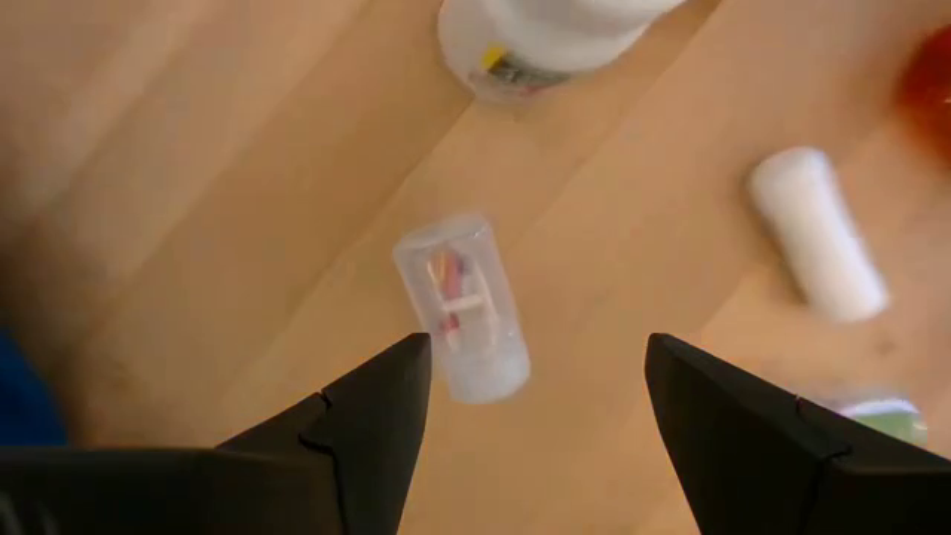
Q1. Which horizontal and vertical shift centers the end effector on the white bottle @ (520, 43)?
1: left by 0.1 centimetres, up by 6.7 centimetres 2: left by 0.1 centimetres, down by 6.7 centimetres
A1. 1

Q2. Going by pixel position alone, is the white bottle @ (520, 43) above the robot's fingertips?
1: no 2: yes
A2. 2

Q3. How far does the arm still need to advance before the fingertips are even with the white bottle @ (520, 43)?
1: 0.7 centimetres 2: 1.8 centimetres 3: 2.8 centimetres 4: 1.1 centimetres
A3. 3

